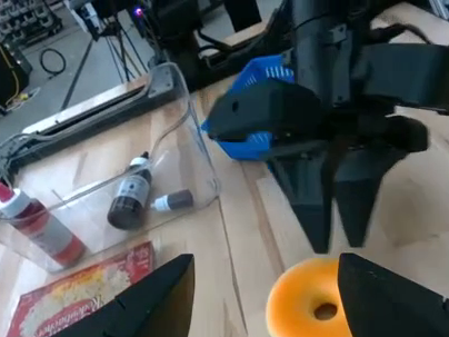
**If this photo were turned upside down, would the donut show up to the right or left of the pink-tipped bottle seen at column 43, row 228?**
Left.

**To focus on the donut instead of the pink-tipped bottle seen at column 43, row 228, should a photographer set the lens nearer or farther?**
Nearer.

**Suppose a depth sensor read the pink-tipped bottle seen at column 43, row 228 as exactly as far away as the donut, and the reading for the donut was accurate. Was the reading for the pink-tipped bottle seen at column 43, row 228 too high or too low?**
Too low.

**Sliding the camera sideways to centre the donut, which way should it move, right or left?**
Right.

